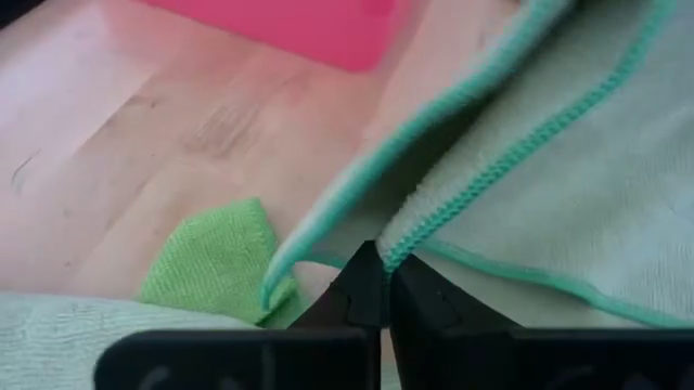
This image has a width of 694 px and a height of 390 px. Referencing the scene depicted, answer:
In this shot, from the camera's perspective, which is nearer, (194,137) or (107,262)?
(107,262)

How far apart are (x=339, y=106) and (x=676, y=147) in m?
0.18

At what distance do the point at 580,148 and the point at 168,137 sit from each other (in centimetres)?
22.0

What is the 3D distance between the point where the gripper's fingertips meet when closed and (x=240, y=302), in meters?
0.07

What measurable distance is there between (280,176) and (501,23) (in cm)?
21.7

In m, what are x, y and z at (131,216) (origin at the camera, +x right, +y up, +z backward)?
(-0.110, -0.009, -0.176)

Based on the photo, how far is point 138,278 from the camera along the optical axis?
161 millimetres

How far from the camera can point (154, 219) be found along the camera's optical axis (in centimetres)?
17.6

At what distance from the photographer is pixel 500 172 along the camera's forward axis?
9.1 cm

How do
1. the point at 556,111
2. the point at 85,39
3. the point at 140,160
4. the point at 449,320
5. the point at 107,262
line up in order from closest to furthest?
the point at 449,320, the point at 556,111, the point at 107,262, the point at 140,160, the point at 85,39

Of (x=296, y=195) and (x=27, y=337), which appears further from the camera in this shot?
(x=296, y=195)

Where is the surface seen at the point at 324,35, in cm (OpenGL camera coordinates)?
(-1.6, 10.1, -21.7)

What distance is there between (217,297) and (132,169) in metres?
0.10

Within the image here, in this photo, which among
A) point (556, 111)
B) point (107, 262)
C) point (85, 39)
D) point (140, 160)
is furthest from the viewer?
point (85, 39)

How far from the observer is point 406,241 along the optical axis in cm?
9.2

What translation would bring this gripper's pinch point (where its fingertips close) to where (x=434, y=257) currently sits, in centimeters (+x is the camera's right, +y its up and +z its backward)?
(3.0, -0.9, -5.8)

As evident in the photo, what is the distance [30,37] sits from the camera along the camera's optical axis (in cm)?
23.2

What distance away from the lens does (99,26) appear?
0.793 ft

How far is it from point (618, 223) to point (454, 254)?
0.09 meters

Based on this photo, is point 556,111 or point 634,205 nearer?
point 556,111

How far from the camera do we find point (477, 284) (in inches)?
6.58

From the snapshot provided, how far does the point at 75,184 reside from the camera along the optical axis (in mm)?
182

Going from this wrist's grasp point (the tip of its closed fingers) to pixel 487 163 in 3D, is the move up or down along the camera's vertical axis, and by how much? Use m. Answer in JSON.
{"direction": "up", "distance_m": 0.028}

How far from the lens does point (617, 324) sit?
0.16 metres

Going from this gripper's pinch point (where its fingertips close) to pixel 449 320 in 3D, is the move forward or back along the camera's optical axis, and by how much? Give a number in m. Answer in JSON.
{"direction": "back", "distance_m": 0.049}

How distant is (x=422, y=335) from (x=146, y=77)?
9.25 inches

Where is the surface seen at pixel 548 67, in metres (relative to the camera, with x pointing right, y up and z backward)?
(0.055, 0.036, -0.097)
